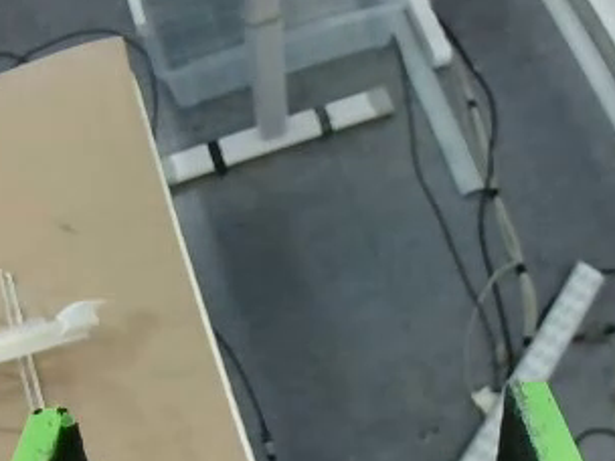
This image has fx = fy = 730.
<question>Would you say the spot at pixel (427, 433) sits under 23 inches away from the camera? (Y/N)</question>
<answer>N</answer>
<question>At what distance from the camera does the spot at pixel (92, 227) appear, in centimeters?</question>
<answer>About 49 centimeters.</answer>
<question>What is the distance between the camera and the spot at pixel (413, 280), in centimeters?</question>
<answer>Estimated at 138 centimeters.</answer>
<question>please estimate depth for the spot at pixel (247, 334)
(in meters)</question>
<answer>The spot at pixel (247, 334) sits about 1.35 meters away.</answer>
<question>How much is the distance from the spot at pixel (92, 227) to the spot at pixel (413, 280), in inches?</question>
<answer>About 38 inches.</answer>
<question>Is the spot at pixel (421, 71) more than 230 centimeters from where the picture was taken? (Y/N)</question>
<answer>N</answer>
